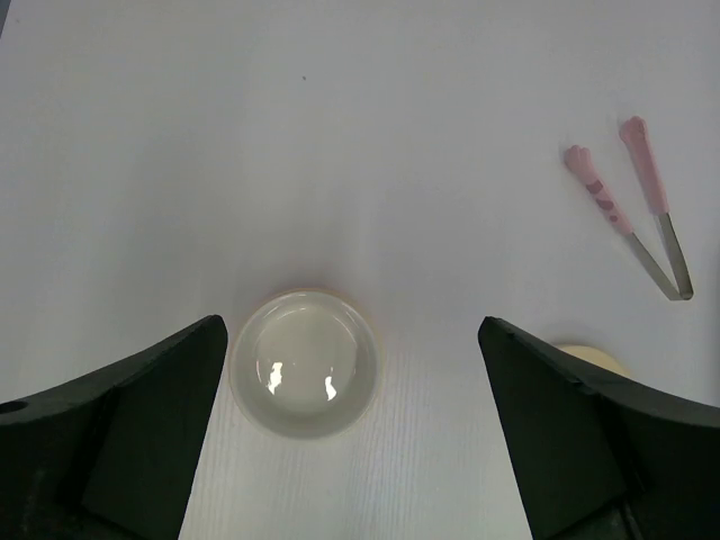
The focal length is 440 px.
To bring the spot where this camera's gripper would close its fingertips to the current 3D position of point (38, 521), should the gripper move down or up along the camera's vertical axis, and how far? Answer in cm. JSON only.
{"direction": "down", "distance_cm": 1.8}

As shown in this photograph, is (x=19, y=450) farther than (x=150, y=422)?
No

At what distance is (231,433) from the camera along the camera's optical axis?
354mm

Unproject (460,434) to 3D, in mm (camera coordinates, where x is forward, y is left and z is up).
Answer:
(376, -85, -138)

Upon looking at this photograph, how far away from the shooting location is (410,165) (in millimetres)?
407

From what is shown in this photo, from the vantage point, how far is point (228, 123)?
1.289 ft

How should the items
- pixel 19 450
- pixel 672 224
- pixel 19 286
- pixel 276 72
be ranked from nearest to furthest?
pixel 19 450
pixel 19 286
pixel 276 72
pixel 672 224

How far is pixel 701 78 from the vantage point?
0.47m

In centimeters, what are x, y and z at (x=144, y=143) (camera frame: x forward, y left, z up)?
(38.1, 19.0, 11.4)

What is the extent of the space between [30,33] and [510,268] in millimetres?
478

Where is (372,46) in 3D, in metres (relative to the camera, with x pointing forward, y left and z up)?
(0.422, -0.011, 0.220)

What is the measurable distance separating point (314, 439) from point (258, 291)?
0.423ft

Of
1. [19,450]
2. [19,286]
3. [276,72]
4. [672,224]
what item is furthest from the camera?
[672,224]

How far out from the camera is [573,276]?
16.17 inches

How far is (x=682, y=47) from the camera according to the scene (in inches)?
18.44

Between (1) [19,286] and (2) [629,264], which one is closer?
(1) [19,286]

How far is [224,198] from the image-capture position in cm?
38.2

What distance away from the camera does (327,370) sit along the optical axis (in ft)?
1.20

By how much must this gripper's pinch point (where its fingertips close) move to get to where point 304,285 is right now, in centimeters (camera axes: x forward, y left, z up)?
(22.9, 4.7, 1.0)

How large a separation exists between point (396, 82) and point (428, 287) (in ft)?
0.65

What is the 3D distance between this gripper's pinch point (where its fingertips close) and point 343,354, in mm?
227

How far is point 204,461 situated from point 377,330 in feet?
0.58

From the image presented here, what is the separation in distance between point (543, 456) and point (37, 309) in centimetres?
39.2

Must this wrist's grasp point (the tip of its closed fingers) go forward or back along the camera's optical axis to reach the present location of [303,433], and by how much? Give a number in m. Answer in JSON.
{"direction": "forward", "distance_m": 0.198}

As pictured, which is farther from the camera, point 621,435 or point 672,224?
point 672,224

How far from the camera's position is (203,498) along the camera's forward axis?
0.34 metres

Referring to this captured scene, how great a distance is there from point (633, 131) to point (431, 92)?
0.21 m
